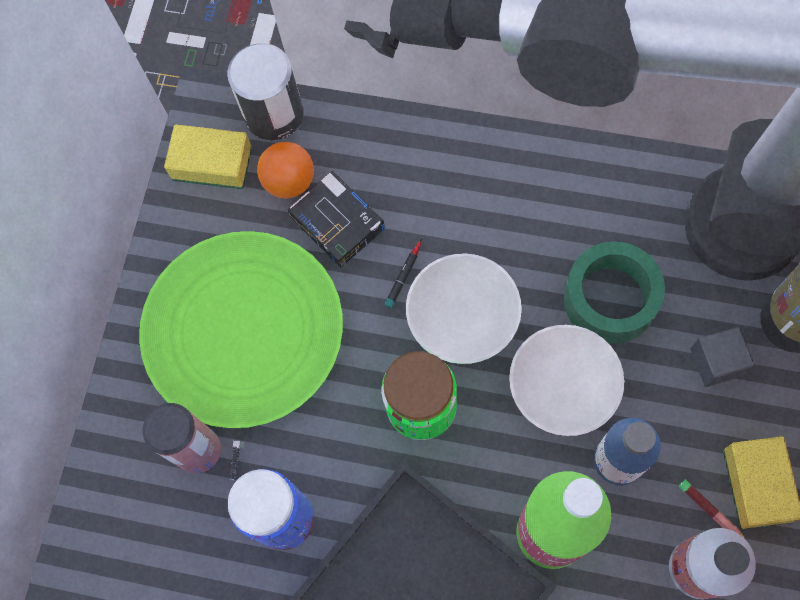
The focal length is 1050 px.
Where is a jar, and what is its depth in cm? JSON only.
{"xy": [270, 509], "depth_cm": 100.4}
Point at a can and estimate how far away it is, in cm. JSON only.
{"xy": [181, 438], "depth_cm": 104.9}
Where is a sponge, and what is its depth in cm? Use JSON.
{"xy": [208, 156], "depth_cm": 125.0}
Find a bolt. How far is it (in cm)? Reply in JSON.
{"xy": [235, 457], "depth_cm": 116.7}
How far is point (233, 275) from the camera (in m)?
1.239
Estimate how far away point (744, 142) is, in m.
1.110
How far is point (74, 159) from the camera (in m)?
1.234
